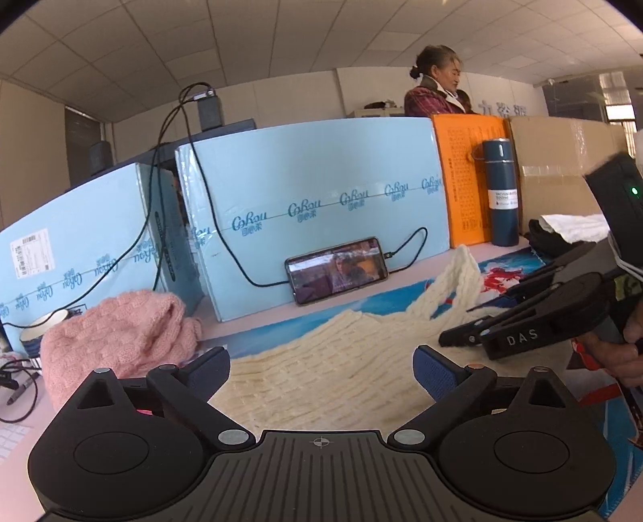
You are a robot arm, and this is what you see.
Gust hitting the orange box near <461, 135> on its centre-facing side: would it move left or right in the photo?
right
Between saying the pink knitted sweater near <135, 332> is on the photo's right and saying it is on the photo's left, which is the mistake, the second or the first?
the first
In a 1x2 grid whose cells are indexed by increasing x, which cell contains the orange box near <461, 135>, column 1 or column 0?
column 1
